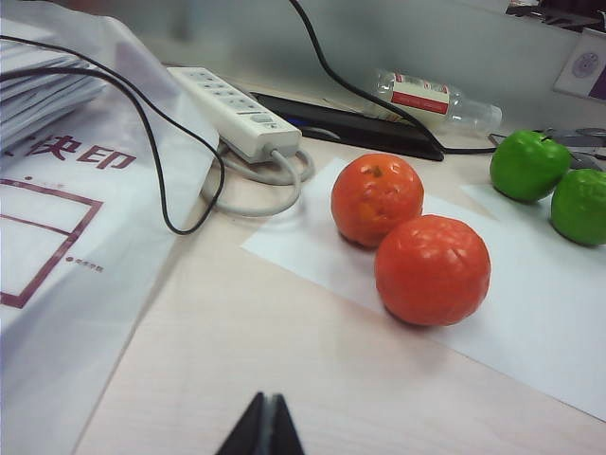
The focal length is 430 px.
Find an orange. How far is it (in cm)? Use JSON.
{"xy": [377, 191], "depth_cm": 33.1}
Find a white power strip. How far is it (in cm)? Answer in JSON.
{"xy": [251, 128], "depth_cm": 41.2}
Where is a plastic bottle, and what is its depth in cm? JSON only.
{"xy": [438, 104], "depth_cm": 59.7}
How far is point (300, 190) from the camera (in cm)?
38.6
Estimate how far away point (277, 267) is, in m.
0.325
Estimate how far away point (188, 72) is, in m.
0.513
